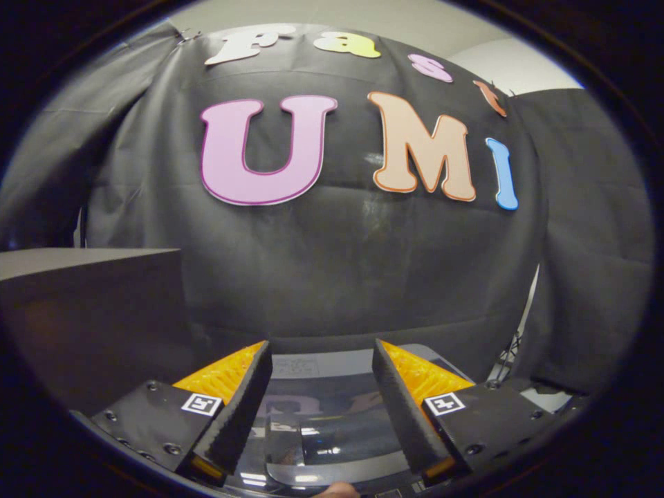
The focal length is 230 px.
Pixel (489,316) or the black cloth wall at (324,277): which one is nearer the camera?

The black cloth wall at (324,277)

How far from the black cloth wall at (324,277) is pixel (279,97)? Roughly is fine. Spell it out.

Forty-five centimetres

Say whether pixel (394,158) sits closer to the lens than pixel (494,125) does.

Yes

